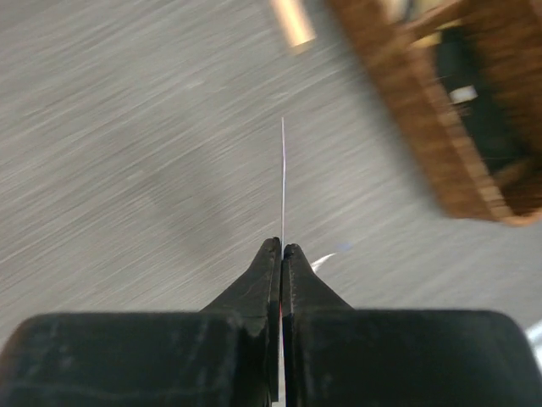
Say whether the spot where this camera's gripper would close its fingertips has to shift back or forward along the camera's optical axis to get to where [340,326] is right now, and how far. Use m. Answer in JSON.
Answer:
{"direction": "back", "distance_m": 0.116}

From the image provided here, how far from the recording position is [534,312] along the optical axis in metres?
0.316

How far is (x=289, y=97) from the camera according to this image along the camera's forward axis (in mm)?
303

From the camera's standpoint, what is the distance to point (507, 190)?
0.955ft

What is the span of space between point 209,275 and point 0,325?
172 millimetres

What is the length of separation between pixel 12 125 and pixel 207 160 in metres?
0.156

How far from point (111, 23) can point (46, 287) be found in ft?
0.717

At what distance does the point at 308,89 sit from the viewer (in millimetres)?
303

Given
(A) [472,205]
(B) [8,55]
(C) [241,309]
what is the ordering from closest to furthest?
(C) [241,309], (A) [472,205], (B) [8,55]

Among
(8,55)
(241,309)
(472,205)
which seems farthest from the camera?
(8,55)

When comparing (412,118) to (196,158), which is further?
(196,158)

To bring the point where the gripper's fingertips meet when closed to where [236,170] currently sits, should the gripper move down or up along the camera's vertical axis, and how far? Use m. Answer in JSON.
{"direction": "up", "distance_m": 0.047}

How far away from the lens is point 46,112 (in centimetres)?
30.0

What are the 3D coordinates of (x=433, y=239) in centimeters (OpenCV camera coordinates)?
(14.2, 3.1, 31.1)

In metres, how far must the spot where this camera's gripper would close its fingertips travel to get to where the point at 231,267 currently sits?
0.165

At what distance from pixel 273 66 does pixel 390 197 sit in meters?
0.148

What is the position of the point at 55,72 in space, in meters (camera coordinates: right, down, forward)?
(-0.171, -0.104, 0.299)

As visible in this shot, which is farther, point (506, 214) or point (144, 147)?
point (144, 147)

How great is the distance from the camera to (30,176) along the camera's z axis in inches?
11.82

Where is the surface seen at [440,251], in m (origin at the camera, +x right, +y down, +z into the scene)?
(0.149, 0.042, 0.312)

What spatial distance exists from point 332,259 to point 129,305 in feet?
0.559

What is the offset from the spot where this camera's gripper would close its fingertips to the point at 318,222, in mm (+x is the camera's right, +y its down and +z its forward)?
(36, -4, 158)

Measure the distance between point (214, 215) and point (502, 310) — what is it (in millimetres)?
269

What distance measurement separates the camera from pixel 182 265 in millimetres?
306

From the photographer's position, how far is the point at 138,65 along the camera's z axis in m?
0.300

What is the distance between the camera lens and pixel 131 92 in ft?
0.986
